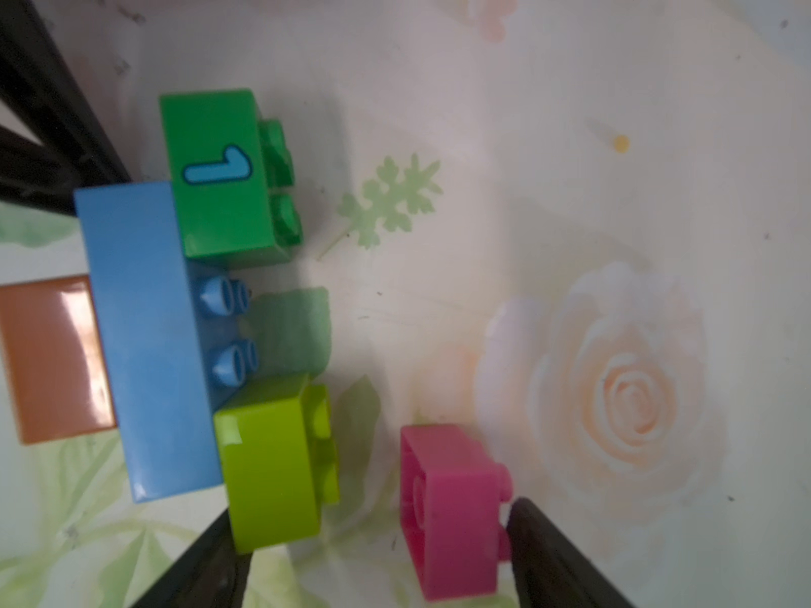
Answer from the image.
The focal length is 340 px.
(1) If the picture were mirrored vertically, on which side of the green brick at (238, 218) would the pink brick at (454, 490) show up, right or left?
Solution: Right.
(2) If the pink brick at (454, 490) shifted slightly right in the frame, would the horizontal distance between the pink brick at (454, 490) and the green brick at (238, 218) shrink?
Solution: No.
